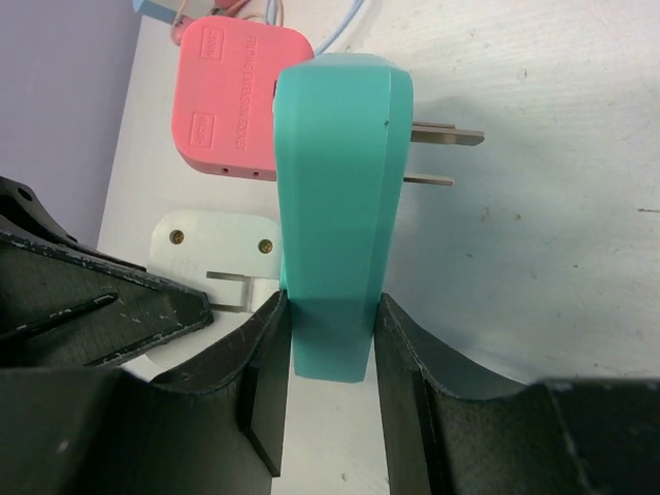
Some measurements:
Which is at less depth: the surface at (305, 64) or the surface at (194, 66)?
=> The surface at (305, 64).
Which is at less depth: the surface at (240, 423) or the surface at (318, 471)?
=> The surface at (240, 423).
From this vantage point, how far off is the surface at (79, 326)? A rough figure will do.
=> 15 cm.
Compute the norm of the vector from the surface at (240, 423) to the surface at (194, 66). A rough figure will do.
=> 14 cm.
